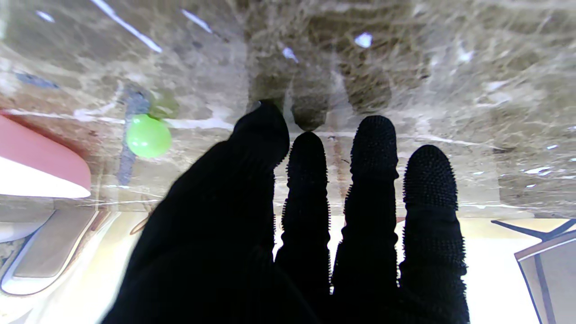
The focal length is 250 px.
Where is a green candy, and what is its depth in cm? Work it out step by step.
Position in the image: (149, 137)
Endpoints: (140, 156), (156, 120)
Span in pixels = sqrt((156 - 140)**2 + (156 - 120)**2) = 39 px
Physical span ~ 1.9 cm
Distance from the camera = focal length * physical span / span in pixels = 250 * 1.9 / 39 = 12.2 cm
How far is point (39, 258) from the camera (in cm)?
38.3
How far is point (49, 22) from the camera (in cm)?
7.4
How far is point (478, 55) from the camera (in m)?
0.08
